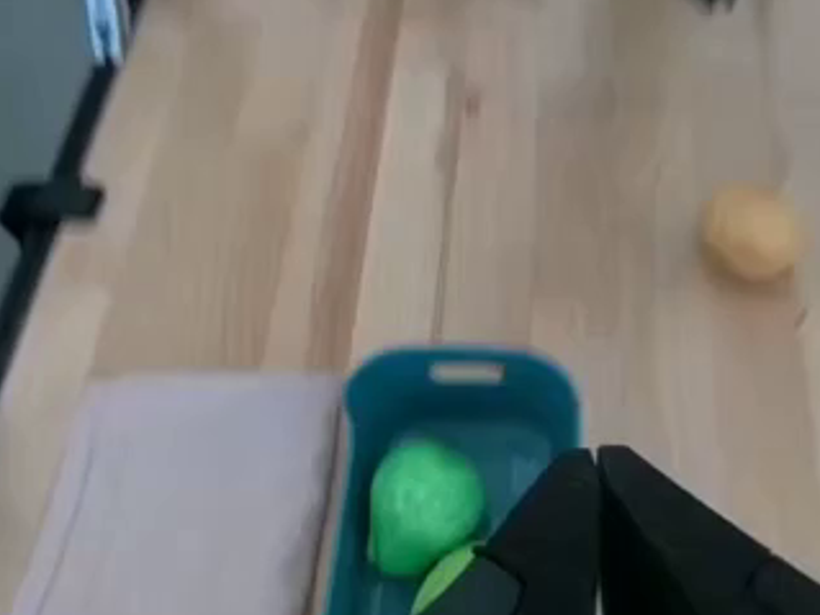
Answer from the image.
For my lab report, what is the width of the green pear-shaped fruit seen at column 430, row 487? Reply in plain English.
The physical width of the green pear-shaped fruit seen at column 430, row 487 comes out to 46mm.
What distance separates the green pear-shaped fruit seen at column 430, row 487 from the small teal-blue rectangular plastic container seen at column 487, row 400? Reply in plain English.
From the green pear-shaped fruit seen at column 430, row 487 to the small teal-blue rectangular plastic container seen at column 487, row 400 it is 57mm.
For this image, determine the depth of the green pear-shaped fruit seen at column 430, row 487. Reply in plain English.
The image puts the green pear-shaped fruit seen at column 430, row 487 at a depth of 342mm.
